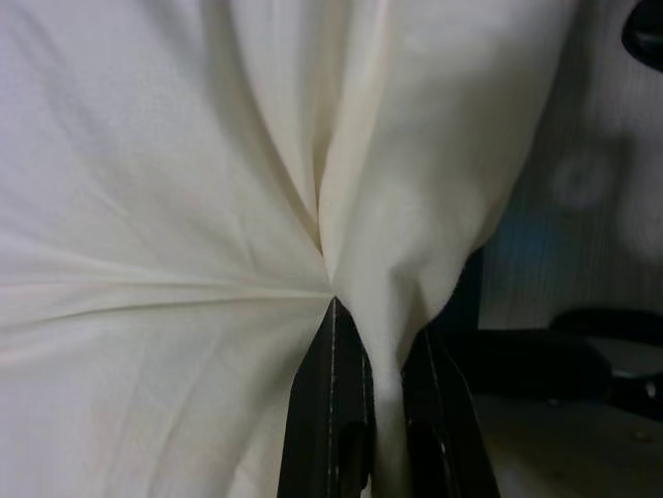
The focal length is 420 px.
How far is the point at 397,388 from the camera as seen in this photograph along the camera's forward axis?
0.071 meters

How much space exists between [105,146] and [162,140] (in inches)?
0.57

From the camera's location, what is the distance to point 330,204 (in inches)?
3.71

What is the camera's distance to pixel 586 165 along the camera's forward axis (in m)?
0.556

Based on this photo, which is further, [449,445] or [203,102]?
[203,102]

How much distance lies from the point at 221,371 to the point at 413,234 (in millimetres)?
60

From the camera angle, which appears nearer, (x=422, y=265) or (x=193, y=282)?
(x=422, y=265)

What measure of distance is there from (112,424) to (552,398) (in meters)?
0.116

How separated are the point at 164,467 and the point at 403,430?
6.4cm

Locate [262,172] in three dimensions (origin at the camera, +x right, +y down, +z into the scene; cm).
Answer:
(-1.7, -1.8, 9.7)

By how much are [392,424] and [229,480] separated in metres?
0.048

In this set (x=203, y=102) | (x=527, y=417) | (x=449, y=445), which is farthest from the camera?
(x=527, y=417)

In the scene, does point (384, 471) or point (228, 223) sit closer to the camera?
point (384, 471)

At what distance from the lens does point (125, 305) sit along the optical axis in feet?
0.379

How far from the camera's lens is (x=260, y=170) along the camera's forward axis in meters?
0.097

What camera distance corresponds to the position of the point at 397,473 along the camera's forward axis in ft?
0.228

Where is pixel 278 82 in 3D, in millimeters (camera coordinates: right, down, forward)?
(-13, -37, 93)

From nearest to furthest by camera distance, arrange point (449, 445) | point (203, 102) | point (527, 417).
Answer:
point (449, 445) → point (203, 102) → point (527, 417)

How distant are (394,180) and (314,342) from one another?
1.27 inches

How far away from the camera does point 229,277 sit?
0.108m

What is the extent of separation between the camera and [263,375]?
0.333 feet

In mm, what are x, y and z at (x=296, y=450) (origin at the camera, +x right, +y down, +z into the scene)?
(-6, 31, 65)

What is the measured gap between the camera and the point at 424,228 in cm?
7.2
